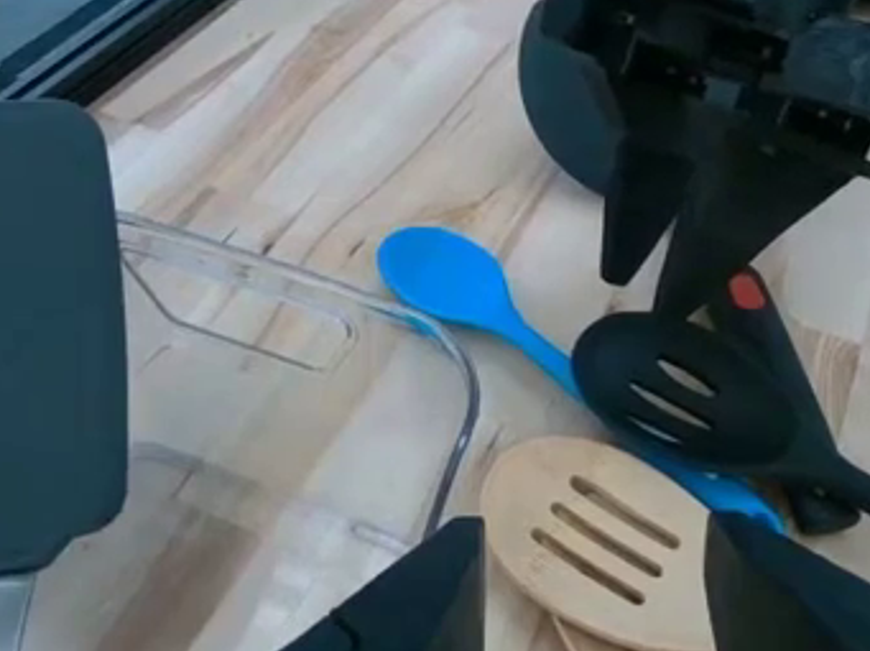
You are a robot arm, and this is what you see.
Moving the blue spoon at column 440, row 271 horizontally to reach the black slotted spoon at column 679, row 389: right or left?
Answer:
Right
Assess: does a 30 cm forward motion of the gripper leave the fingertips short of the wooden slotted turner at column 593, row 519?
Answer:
No
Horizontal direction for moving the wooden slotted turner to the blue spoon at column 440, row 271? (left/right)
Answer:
Left
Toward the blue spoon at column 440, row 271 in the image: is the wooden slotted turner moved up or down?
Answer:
Up
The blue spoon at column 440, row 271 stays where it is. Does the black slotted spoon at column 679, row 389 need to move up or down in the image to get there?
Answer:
Up
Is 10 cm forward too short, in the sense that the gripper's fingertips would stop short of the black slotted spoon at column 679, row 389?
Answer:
Yes
